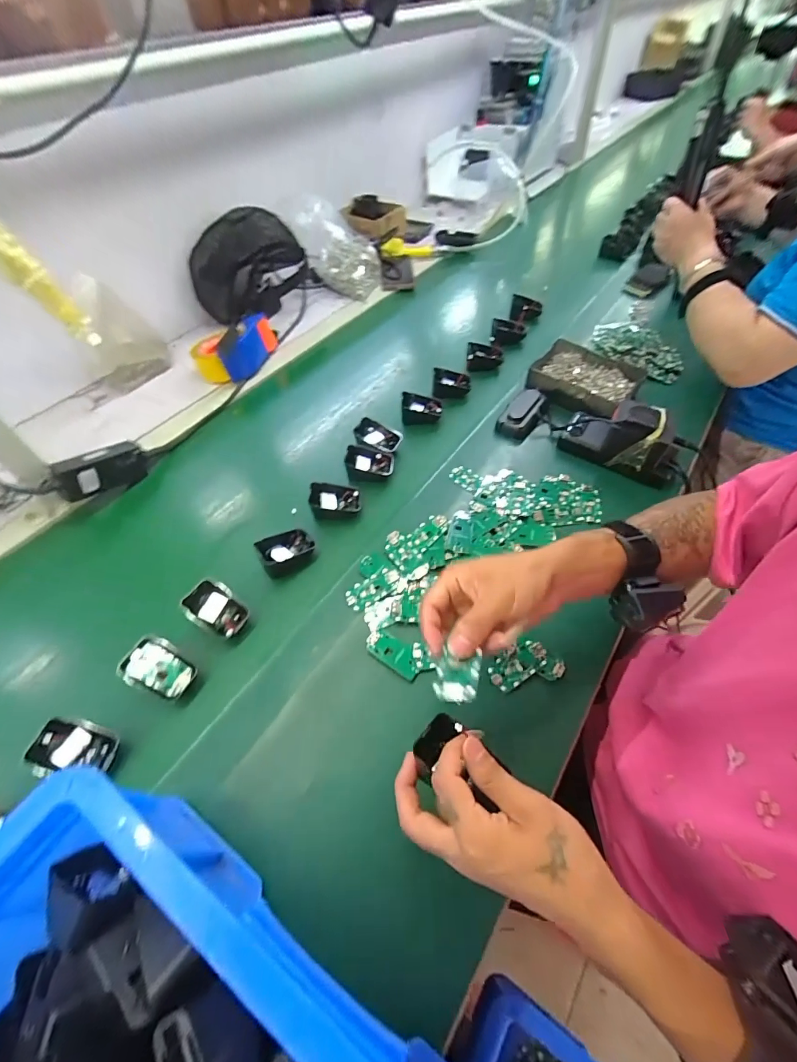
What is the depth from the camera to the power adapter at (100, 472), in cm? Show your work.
Edge pixels: (53, 487), (148, 458)
Physical span across the view: about 14.1 cm
Span in the image = sqrt((148 - 53)^2 + (487 - 458)^2) = 99 px
Focal length: about 420 px
Distance from the camera = focal length * physical span / span in the image = 420 * 14.1 / 99 = 59.8 cm
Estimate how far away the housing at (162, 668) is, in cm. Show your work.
Edge pixels: (132, 648), (185, 694)
Physical span across the view: about 7.2 cm
Span in the image = sqrt((185 - 132)^2 + (694 - 648)^2) = 70 px
Distance from the camera = focal length * physical span / span in the image = 420 * 7.2 / 70 = 43.2 cm
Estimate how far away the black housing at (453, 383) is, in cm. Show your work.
Edge pixels: (432, 383), (470, 383)
Physical span across the view: about 6.5 cm
Span in the image = 470 - 432 = 38 px
Distance from the camera = focal length * physical span / span in the image = 420 * 6.5 / 38 = 71.8 cm
